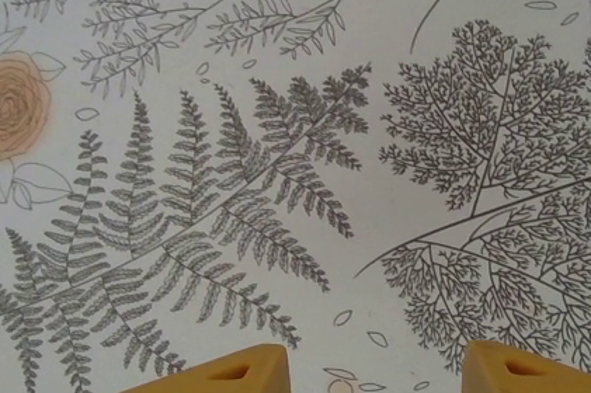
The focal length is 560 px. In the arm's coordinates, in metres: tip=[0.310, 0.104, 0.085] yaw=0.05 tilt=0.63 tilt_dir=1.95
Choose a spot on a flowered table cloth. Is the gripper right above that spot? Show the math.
Flowered table cloth: at (367, 101)
Spot straight below the gripper: (433, 318)
Error right in the picture: about -0.020 m
Error up in the picture: about 0.067 m
Picture right, in the arm's axes = (cos(yaw), sin(yaw)) = (cos(0.05), sin(0.05)) = (0.999, 0.050)
Picture up, in the arm's axes = (-sin(yaw), cos(yaw)) = (-0.050, 0.999)
Move = error right * picture right + error up * picture up = -0.020 * (0.999, 0.050) + 0.067 * (-0.050, 0.999) = (-0.023, 0.066) m
Target = tip + move = (0.310, 0.104) + (-0.023, 0.066) = (0.287, 0.170) m
Length of the move = sqrt((-0.023)^2 + 0.066^2) = 0.070 m
Lined up (within 0.02 m)? 0.070 >= 0.02, so no
